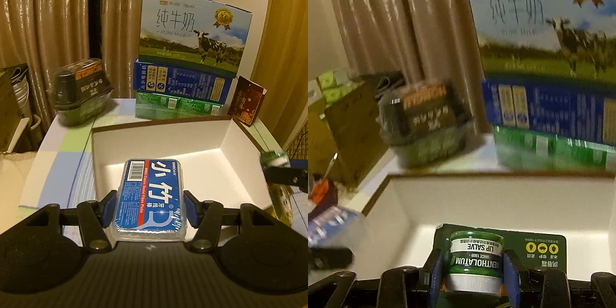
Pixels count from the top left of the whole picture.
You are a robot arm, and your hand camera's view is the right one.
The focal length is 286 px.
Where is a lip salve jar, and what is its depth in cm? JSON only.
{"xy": [474, 262], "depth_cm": 12.1}
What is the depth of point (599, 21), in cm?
30.6
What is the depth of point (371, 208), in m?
0.391
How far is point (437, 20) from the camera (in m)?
1.340
